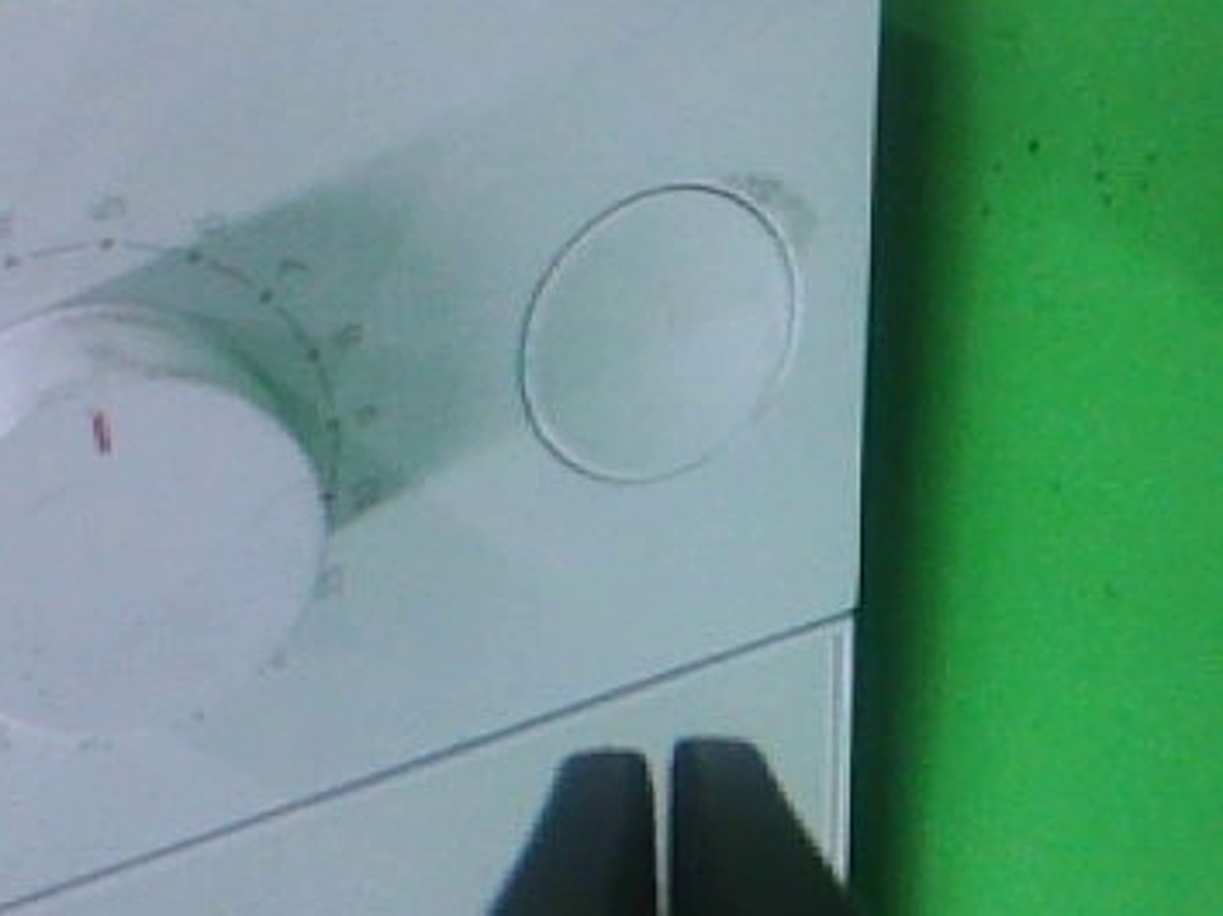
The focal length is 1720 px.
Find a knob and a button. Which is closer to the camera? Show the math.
Knob: at (108, 513), depth ≈ 15.4 cm
Button: at (654, 326), depth ≈ 19.1 cm
Comparison: 15.4 < 19.1
Closer: knob
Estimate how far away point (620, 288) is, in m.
0.187
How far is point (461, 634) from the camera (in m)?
0.196
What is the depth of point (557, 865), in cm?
9.8
